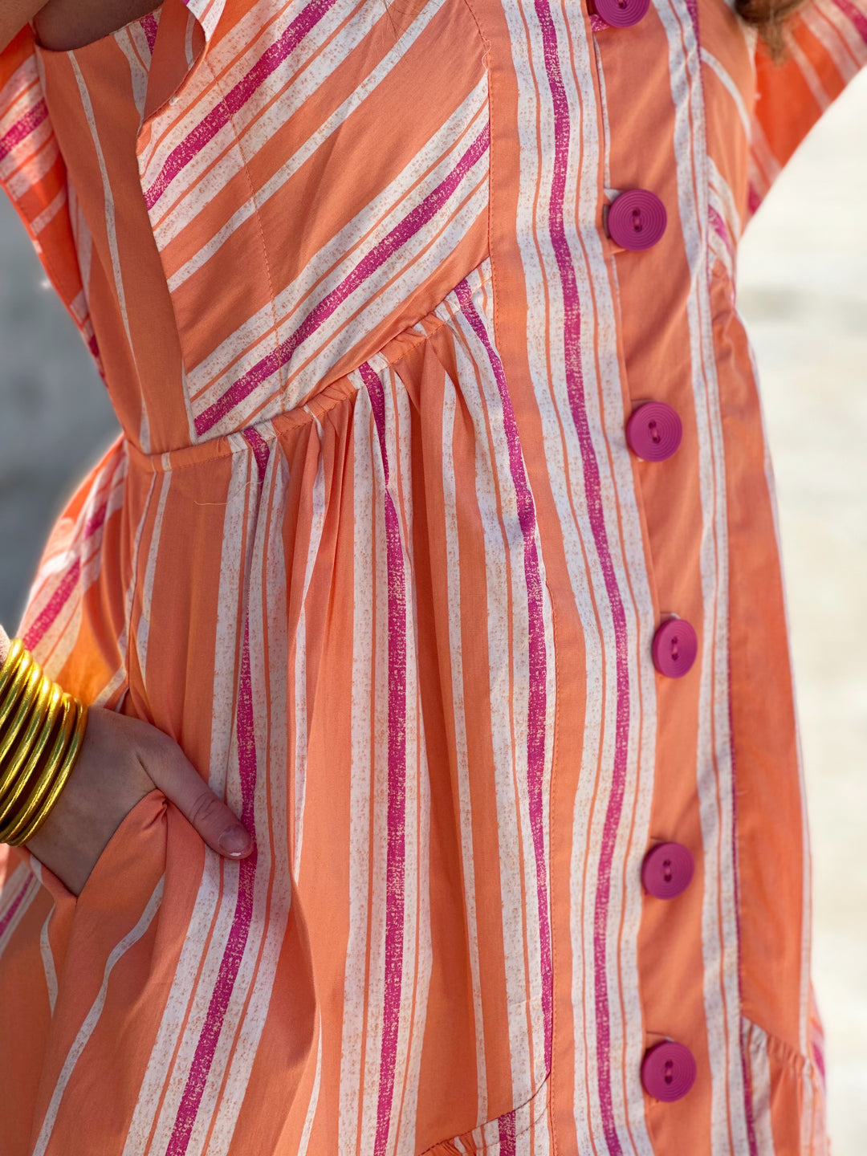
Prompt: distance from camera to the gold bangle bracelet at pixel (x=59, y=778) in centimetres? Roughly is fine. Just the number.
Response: 72

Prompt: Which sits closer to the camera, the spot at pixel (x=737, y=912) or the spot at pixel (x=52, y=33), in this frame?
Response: spot at pixel (x=52, y=33)

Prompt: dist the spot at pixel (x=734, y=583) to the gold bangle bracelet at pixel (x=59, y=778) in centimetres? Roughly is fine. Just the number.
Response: 32

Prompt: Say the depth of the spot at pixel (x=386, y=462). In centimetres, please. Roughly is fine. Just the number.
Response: 70

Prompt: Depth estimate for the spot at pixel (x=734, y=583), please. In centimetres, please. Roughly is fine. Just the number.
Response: 80

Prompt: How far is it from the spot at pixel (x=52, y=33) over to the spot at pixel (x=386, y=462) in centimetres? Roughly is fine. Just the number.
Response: 22

